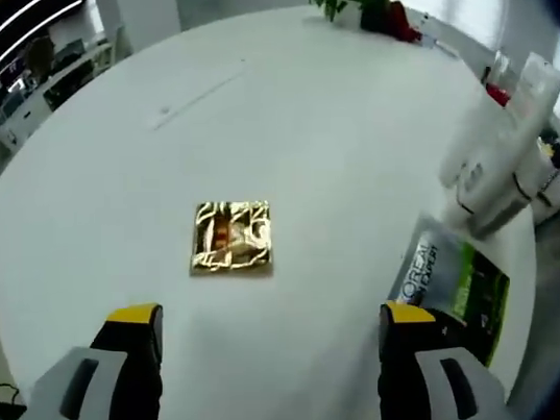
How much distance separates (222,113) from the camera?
26.2 centimetres

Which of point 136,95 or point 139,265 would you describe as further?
point 136,95

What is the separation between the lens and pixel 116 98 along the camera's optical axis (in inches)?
12.86

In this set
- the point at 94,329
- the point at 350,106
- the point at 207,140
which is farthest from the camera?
the point at 350,106

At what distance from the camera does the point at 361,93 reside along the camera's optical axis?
298mm

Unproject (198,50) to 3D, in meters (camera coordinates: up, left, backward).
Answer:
(0.414, 0.203, -0.435)

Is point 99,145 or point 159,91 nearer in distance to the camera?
point 99,145

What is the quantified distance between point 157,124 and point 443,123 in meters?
0.45

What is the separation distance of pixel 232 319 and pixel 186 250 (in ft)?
0.22

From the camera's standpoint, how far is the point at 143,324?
7.2cm

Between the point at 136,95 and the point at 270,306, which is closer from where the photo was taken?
the point at 270,306

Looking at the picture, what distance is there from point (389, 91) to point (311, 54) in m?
0.19

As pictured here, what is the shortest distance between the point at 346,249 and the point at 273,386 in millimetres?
116

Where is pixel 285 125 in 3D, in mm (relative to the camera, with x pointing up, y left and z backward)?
(98, -7, -245)

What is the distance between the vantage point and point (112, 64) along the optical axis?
903mm

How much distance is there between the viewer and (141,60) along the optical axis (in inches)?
18.04

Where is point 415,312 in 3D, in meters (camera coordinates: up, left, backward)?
(-0.051, -0.069, -0.087)

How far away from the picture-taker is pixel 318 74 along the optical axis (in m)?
0.33

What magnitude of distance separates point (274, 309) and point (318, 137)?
18.2 cm

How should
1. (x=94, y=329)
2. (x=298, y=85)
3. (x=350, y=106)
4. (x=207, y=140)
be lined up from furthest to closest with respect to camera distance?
(x=298, y=85), (x=350, y=106), (x=207, y=140), (x=94, y=329)

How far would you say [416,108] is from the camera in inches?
11.28

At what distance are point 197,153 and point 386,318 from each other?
0.736 feet

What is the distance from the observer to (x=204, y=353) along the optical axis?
0.12m
